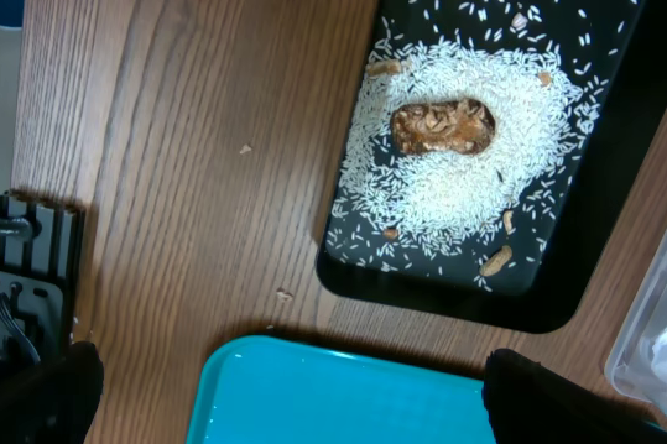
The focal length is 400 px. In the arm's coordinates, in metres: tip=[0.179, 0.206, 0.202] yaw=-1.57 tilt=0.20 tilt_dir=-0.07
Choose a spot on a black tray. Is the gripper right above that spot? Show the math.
Black tray: pixel (533, 306)
Where the gripper would land: (290, 195)
Error right in the picture ≈ 0.188 m
Error up in the picture ≈ -0.083 m
Picture right, in the arm's axes = (cos(yaw), sin(yaw)) = (cos(-1.57), sin(-1.57)) = (0.001, -1.000)
Picture up, in the arm's axes = (-sin(yaw), cos(yaw)) = (1.000, 0.001)
Move = error right × picture right + error up × picture up = 0.188 × (0.001, -1.000) + (-0.083) × (1.000, 0.001) = (-0.083, -0.188) m
Target = tip + move = (0.179, 0.206) + (-0.083, -0.188) = (0.096, 0.018) m
Distance to move = √((-0.083)² + (-0.188)²) = 0.206 m
Lined up (within 0.02 m)? 0.206 ≥ 0.02, so no
